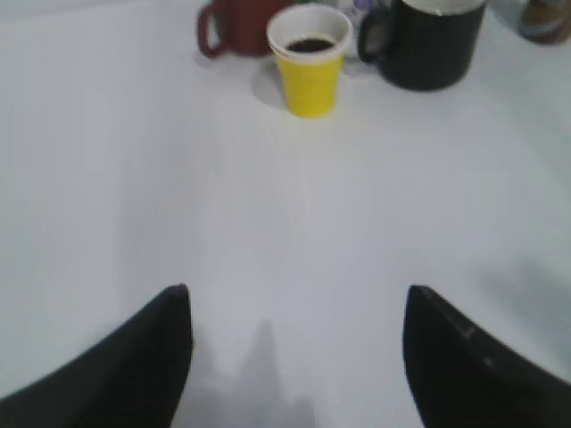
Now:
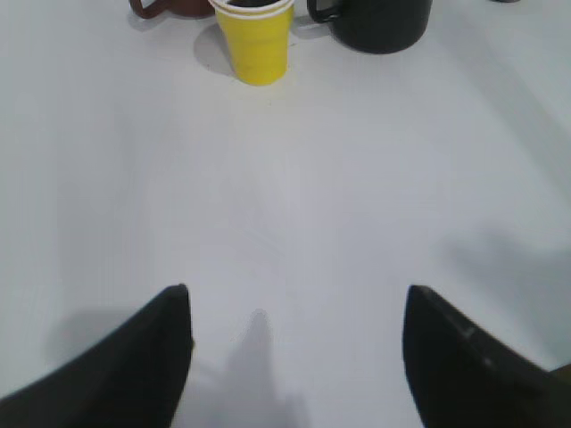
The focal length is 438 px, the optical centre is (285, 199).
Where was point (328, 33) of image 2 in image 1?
[376, 73]
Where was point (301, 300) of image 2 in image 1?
[340, 318]
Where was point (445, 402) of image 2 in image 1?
on the gripper
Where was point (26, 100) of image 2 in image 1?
[105, 127]
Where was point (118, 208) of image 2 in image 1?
[180, 225]
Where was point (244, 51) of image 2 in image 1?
[298, 88]
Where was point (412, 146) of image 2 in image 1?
[452, 179]
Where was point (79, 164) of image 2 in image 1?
[149, 185]
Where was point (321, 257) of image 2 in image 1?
[361, 278]
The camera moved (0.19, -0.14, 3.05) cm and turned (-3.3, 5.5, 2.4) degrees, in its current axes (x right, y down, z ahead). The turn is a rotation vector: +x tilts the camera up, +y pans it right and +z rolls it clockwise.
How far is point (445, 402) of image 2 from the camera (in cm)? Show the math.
Match in image 1: it moves with the camera, so can't triangulate
Depth ≈ 9.2 cm
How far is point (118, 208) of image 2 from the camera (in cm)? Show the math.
Match in image 1: (180, 225)
Lens distortion: small
Without the rotation = (180, 225) rotated by (3.3, -5.5, -2.4) degrees = (135, 205)
Parallax in x = 135 - 118 = 17 px
Pixels from centre = 135 - 285 = -150 px
Depth = (focal length * move right - pixels from centre * move ahead) / parallax = (438 * 0.19 - (-150) * 3.05) / 17 = (83.22 - (-457.5)) / 17 = 540.72 / 17 = 31.8 cm
